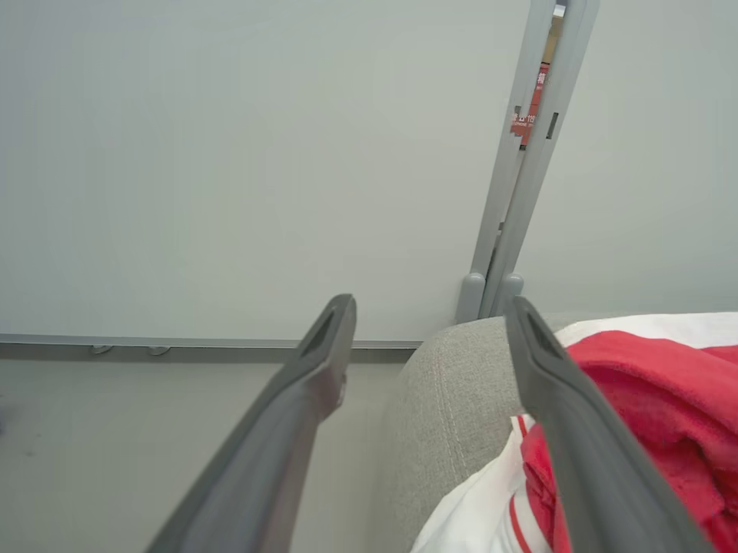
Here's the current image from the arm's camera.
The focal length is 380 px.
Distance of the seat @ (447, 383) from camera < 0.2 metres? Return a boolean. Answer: false
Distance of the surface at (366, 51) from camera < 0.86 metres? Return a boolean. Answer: true
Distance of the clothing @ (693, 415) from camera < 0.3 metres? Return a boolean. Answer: true
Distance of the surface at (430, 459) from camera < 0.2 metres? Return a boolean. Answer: false
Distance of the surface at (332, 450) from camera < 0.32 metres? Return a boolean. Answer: false
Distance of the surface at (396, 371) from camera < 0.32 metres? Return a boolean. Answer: false
